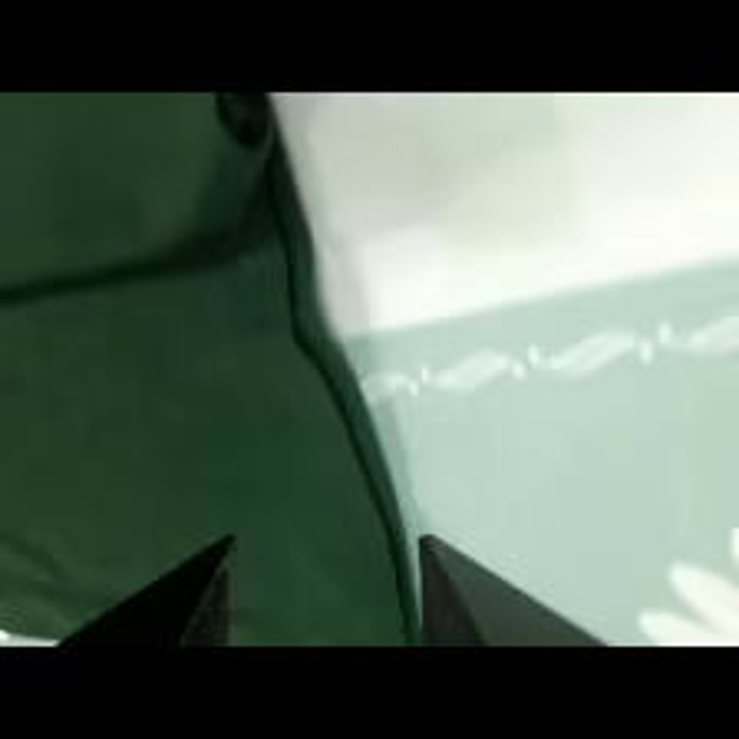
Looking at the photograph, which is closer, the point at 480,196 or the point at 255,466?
the point at 480,196

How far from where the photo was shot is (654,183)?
19.6 centimetres

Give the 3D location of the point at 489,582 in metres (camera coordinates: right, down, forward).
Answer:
(0.036, 0.037, 0.162)

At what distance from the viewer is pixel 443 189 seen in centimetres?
22.3

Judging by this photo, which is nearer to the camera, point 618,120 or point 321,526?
point 618,120

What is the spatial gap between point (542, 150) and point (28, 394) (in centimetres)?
23.8

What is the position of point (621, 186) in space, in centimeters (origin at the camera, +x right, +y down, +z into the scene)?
(7.9, -5.9, 20.0)

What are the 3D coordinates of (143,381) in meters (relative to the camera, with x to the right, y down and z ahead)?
(-0.072, -0.012, 0.308)

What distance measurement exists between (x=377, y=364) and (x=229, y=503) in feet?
0.322

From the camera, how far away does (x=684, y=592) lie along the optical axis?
233mm

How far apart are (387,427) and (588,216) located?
0.097 m

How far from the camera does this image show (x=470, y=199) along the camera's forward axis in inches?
8.69

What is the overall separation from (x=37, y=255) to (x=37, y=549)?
0.147 m

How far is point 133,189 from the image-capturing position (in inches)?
10.80

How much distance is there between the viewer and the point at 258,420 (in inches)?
11.42

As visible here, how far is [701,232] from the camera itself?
19.5cm

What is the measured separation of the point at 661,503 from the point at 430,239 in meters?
0.105

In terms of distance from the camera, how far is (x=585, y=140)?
0.656ft

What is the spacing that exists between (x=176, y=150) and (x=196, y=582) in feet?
0.535

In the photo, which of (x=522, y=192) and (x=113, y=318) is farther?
(x=113, y=318)

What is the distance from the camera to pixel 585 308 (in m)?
0.216
